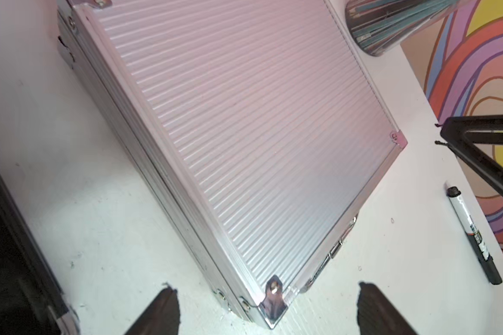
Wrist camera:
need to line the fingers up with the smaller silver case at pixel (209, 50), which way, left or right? Left.
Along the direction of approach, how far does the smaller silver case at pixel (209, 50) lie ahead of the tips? ~12.6 cm.
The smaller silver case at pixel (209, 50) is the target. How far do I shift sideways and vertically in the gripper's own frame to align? Left 3.4 cm, up 5.3 cm.
